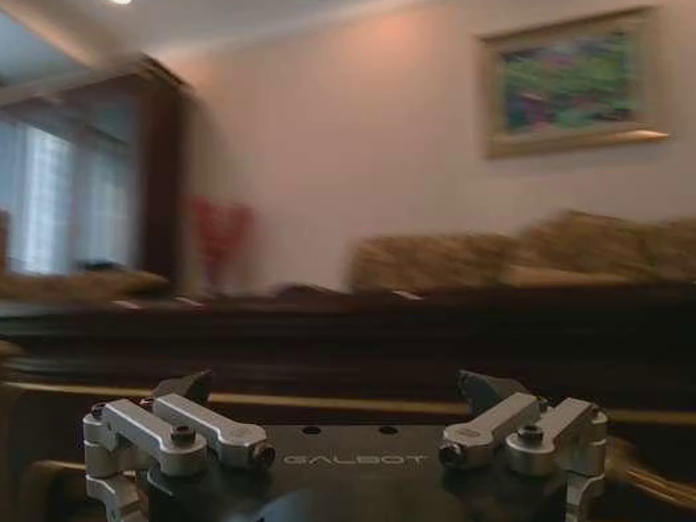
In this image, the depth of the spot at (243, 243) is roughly 120.0 in.
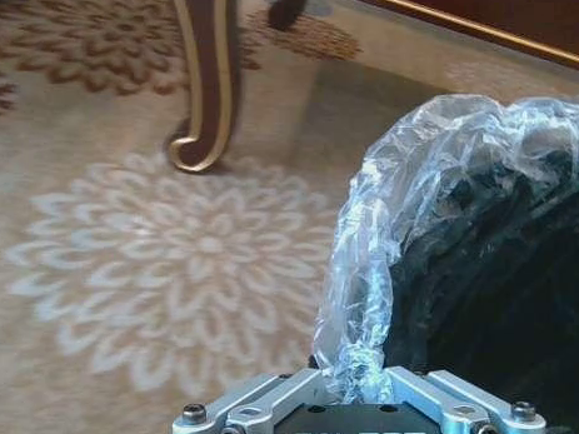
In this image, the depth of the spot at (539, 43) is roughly 22.5 in.
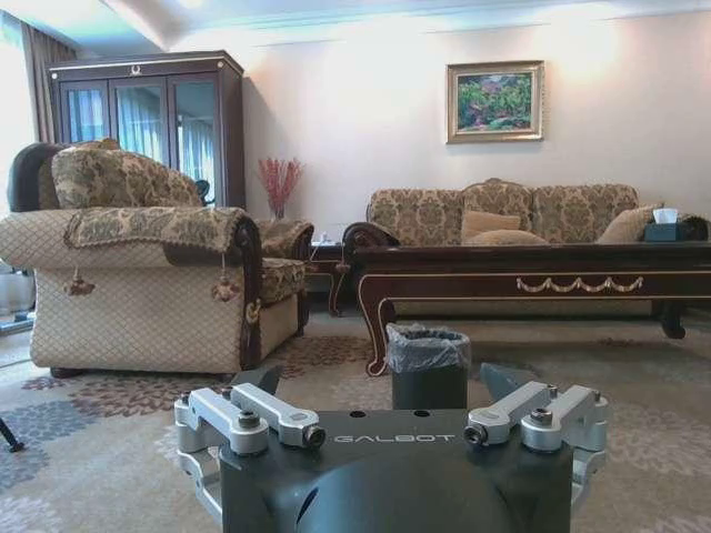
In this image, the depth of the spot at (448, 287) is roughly 67.5 in.
